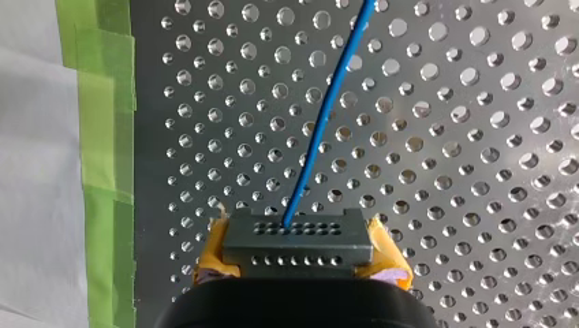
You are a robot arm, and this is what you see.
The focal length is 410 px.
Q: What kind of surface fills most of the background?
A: A shiny, metallic-looking surface with round holes or dimples
Q: I need to know: is the spot at pixel (x=201, y=103) over 100 mm from the camera?
A: Yes
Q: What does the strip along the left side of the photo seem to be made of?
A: Green adhesive tape
Q: Is the dark connector seen at (x=297, y=239) less than 200 mm away from where the picture was taken?
A: Yes
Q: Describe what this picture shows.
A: A grey block with rows of small holes is at the bottom of the view with a thin blue cable or rod extending up from it, above a shiny surface covered in round holes or dimples, with green tape along the left.
Q: What's the as-the-crow-flies distance from the spot at pixel (x=318, y=101) to the dark connector seen at (x=297, y=239)? A rough figure will do.
A: Roughly 139 mm
Q: What is the depth value of the spot at pixel (x=318, y=101)? A rough figure will do.
A: Roughly 237 mm
